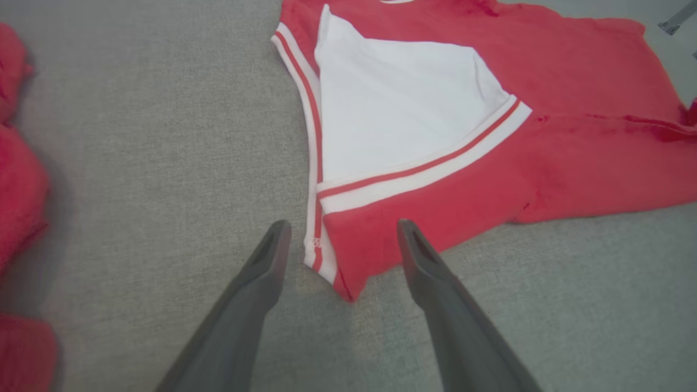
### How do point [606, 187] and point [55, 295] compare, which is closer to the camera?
Pretty sure it's point [55, 295].

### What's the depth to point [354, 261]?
Depth: 125 millimetres.

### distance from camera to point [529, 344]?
It's roughly 141 millimetres from the lens.

